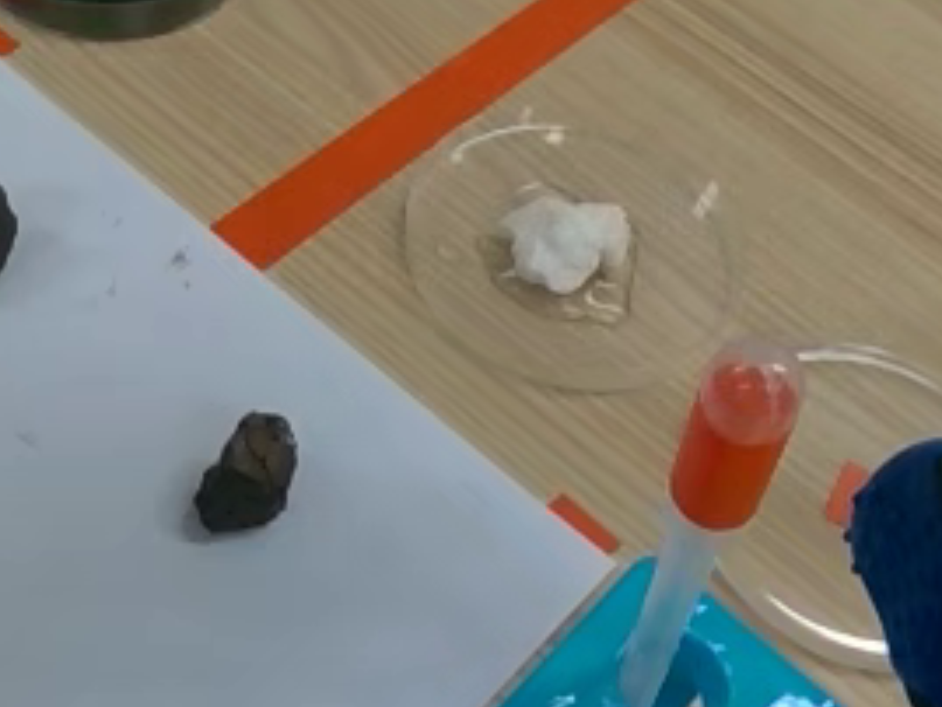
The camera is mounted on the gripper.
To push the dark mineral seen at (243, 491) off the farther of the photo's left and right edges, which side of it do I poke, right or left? left
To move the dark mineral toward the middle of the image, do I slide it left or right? right
